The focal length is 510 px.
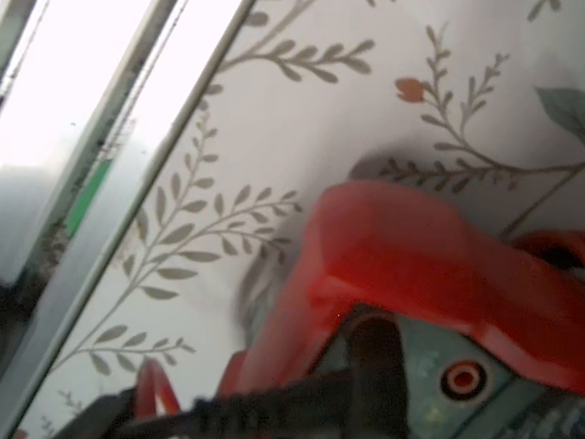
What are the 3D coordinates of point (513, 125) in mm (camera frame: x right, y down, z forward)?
(59, -23, 126)

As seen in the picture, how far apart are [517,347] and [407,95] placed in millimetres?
63

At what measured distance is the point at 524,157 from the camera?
0.129 meters

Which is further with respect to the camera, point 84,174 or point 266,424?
point 84,174

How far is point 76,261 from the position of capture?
160 mm

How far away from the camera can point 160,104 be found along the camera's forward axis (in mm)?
137

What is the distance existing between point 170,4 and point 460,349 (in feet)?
0.327

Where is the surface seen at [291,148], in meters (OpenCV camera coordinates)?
(0.001, -0.018, 0.138)

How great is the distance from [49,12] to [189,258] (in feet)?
0.229

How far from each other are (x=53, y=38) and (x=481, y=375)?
0.123 metres

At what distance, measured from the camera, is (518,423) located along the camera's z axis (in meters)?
0.098

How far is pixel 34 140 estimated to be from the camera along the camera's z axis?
14.6 centimetres

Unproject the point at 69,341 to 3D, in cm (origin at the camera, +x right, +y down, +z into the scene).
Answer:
(-6.4, 3.2, 17.1)

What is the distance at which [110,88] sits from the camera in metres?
0.137

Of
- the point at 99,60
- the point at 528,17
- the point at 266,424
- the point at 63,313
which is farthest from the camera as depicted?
the point at 63,313

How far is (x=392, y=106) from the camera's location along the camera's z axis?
0.422 ft

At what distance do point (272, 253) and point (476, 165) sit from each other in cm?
6.2

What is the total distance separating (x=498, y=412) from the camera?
9.7 centimetres

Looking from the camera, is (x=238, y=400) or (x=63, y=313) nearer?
(x=238, y=400)

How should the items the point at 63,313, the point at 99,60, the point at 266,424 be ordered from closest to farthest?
the point at 266,424
the point at 99,60
the point at 63,313

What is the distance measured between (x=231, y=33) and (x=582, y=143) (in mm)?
96

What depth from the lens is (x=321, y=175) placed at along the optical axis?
0.140 meters

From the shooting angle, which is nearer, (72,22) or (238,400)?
(238,400)
